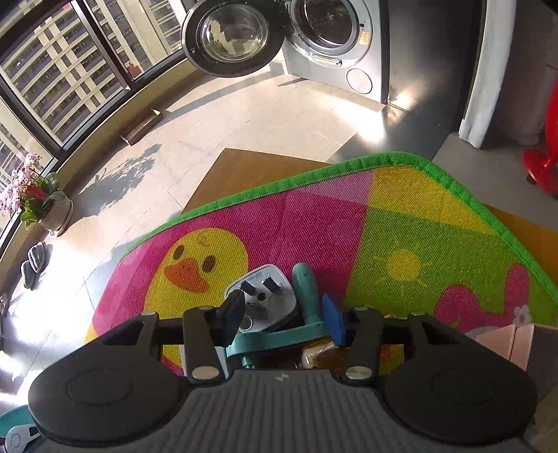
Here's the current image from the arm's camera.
(1) Figure out whether the spot at 297,38 or the grey-white plug adapter near 260,300 is nearer the camera.
Solution: grey-white plug adapter near 260,300
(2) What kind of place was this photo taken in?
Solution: Indoors, in a room with large windows
(3) What's the range from the camera to the spot at 295,152 (centimeters)? Digits only.
Solution: 101.2
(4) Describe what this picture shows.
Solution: A black two-sided gripper is over a colourful patterned cloth with green edging, near a white plug-like item and a teal object, with a washing machine and a potted plant on the floor beyond.
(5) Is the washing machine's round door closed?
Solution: No, the washing machine's round door is swung open.
